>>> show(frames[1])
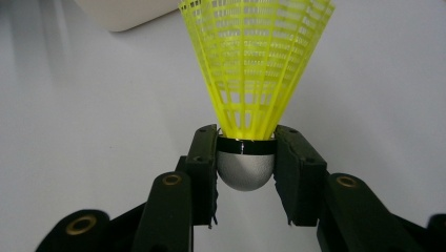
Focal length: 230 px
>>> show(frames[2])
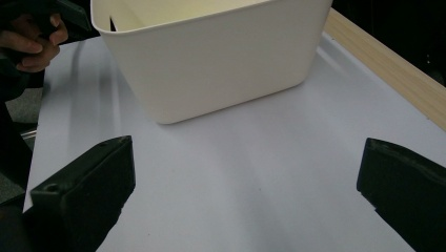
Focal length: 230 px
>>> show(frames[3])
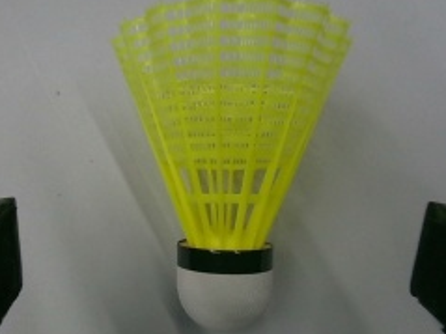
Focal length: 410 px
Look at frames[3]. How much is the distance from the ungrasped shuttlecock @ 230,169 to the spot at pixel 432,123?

Around 9 cm, point to point.

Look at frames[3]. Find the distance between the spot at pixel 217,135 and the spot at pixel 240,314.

Straight line: 5 cm.

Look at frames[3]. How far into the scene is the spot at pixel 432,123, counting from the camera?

Somewhere near 15 cm.

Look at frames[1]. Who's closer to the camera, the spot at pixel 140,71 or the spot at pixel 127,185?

The spot at pixel 127,185.

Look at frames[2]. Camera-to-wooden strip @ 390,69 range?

It's 39 cm away.

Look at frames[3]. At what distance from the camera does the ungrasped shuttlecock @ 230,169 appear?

It's 10 cm away.

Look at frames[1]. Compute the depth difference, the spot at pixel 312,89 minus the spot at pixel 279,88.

14 cm.

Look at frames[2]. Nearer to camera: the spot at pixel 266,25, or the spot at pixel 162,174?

The spot at pixel 266,25 is closer.

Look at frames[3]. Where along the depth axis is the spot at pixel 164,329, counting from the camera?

Close to 12 cm.

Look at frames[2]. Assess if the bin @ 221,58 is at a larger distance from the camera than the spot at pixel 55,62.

No.

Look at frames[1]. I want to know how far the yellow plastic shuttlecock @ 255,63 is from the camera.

7 cm.

